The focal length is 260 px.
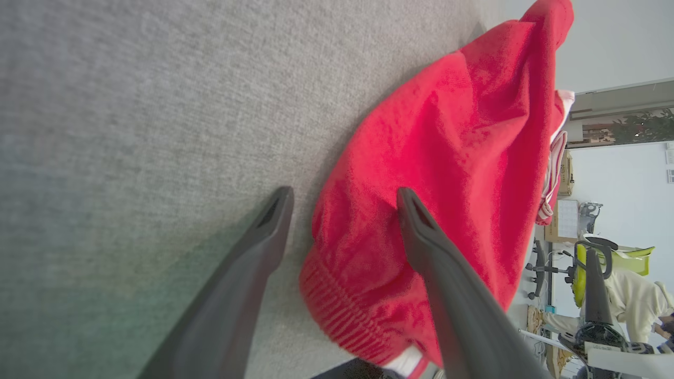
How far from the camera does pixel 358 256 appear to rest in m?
0.101

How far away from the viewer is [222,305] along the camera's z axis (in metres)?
0.062

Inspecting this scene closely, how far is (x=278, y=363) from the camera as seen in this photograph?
0.351 feet

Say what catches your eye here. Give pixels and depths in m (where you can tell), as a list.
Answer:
- office chair (545,269): 2.304 m
- cardboard box (565,173)

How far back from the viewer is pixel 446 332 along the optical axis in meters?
0.065

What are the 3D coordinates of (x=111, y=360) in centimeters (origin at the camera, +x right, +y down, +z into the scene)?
(-6.2, 4.9, 6.7)

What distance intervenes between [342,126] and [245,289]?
0.076m

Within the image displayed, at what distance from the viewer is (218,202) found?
8.1 cm

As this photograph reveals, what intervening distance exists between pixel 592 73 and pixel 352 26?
1.189 metres

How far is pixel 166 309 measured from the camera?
0.075m

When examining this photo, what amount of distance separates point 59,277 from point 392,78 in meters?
0.146

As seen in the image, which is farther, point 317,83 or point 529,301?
point 529,301

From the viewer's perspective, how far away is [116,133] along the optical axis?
0.062m

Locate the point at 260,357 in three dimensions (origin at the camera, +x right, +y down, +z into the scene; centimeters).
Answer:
(-3.0, 6.9, 10.1)

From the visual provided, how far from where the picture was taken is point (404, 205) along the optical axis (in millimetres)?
96

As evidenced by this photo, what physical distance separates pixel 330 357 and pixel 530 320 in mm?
2989

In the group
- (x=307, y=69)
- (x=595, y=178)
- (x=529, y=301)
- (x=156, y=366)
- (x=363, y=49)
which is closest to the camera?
(x=156, y=366)

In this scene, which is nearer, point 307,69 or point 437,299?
point 437,299
